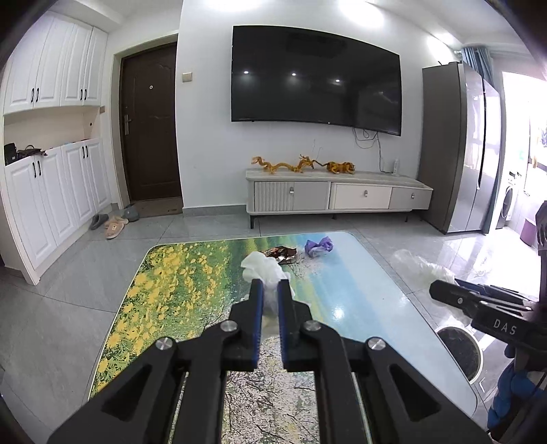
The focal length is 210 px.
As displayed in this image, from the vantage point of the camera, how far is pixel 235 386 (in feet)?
0.73

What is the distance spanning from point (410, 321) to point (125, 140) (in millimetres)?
2944

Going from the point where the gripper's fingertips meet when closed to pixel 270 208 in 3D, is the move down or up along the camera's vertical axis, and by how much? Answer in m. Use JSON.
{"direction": "up", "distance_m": 0.202}

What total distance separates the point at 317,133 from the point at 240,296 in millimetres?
1633

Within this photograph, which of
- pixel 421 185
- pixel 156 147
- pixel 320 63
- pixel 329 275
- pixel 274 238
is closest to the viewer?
pixel 329 275

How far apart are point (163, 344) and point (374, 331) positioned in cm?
34.1

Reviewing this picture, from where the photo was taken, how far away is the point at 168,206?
210.9 cm

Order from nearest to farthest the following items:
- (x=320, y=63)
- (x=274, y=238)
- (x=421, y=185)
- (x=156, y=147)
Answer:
1. (x=274, y=238)
2. (x=320, y=63)
3. (x=421, y=185)
4. (x=156, y=147)

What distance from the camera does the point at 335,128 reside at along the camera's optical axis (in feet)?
5.31

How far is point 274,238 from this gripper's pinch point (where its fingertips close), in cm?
44.4

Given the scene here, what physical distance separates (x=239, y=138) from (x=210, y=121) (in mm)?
289

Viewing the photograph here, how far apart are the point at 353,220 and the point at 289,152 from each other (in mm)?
838

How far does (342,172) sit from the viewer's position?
167.3cm

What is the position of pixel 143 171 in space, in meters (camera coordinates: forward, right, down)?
(2.186, -1.577, -0.721)

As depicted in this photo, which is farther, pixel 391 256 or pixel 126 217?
pixel 126 217

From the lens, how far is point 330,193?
1.60m

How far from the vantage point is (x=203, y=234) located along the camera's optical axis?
62.25 inches

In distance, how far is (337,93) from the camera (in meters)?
1.42

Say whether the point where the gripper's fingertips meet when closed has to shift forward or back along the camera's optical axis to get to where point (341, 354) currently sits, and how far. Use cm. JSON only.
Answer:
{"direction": "back", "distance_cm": 6.9}

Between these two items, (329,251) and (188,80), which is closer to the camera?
(329,251)

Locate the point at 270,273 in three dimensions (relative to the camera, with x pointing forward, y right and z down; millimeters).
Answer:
(140, 0, 29)

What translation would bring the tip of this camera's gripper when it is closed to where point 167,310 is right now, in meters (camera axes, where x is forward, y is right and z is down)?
(0.208, -0.192, 0.115)

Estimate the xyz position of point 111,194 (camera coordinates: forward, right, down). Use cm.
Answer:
(203.2, -197.1, -44.7)

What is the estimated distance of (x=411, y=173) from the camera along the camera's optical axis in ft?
6.18

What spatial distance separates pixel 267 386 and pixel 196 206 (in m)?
1.81

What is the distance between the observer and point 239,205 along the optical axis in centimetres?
187.3

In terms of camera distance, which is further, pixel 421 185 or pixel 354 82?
pixel 421 185
